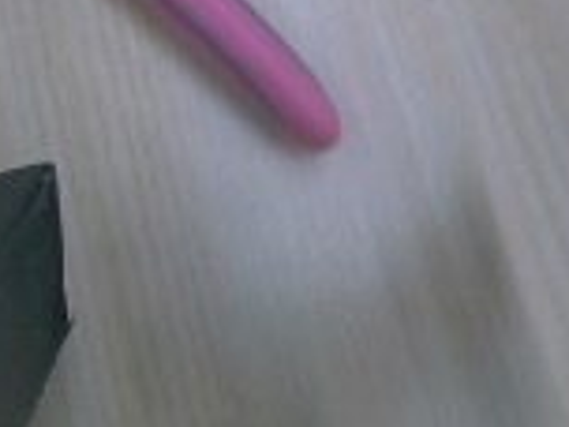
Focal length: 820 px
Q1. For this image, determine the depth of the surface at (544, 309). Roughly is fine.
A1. Maybe 13 centimetres.

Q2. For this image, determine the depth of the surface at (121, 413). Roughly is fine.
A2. Maybe 12 centimetres.

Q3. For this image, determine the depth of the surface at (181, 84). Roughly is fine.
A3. Maybe 13 centimetres.

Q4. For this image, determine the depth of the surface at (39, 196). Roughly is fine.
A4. Maybe 9 centimetres.

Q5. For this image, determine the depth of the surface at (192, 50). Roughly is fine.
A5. Maybe 13 centimetres.

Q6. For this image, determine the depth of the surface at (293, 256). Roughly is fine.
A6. Maybe 13 centimetres.

